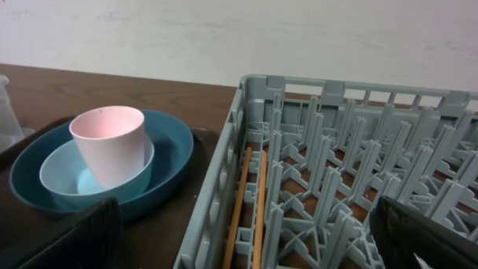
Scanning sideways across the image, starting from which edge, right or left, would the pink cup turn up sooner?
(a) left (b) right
a
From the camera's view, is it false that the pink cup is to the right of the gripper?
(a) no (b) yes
b
